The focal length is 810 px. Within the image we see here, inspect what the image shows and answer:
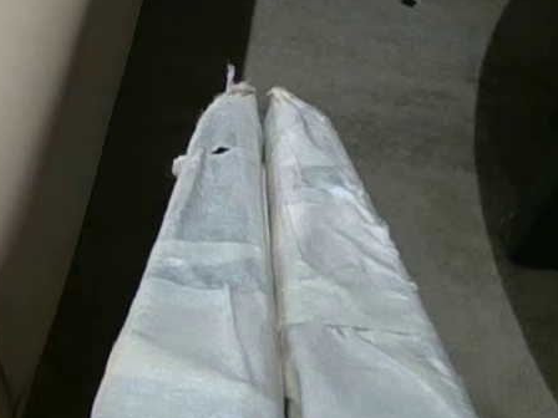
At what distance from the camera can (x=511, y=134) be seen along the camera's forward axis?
959 mm

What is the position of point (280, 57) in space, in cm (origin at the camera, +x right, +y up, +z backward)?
(0.0, 17.8, -94.5)

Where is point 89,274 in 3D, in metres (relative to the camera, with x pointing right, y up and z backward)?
(-0.182, -0.062, -0.757)

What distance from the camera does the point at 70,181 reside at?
42.9 cm

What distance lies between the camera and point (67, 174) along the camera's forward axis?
0.419 meters

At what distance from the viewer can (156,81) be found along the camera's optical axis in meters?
0.891

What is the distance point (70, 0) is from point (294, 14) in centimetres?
62.6

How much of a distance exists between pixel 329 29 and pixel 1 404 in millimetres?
711

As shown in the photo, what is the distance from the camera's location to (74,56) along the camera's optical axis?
1.262 feet

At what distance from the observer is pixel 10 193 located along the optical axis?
0.336m

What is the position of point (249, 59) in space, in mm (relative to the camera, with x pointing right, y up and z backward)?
(-36, 175, -935)

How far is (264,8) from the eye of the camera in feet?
3.207

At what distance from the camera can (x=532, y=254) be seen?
850 millimetres

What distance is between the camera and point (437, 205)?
34.99 inches
